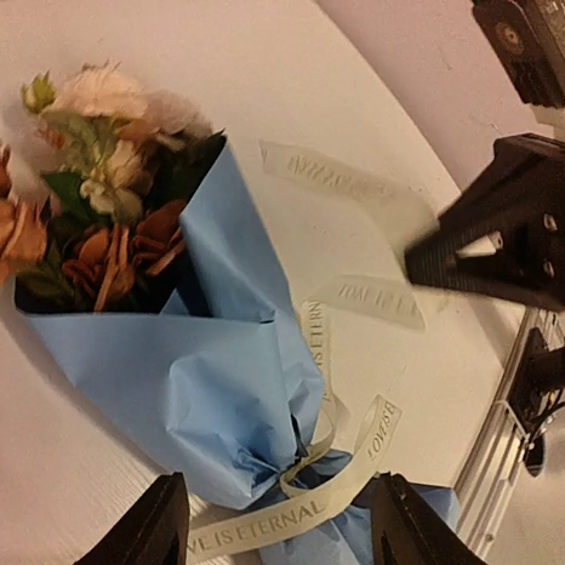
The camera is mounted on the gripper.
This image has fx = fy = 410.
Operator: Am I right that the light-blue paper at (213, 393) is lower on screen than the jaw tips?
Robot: no
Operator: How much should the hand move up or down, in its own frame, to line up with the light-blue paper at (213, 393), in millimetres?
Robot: down 44
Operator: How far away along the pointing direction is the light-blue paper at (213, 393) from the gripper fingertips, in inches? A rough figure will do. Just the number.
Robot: 4
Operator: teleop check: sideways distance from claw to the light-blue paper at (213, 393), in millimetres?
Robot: left 35
